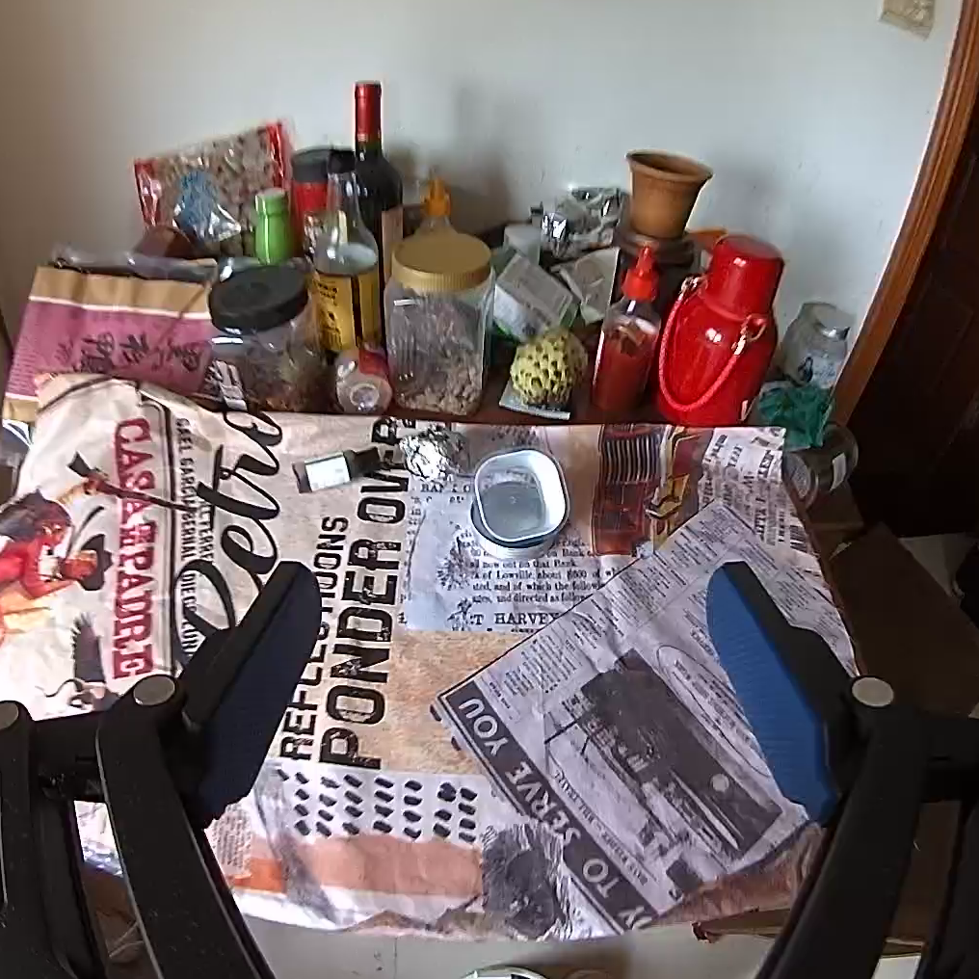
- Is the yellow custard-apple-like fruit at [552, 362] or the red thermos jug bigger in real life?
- the red thermos jug
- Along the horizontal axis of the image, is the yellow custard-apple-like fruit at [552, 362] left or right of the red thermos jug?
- left
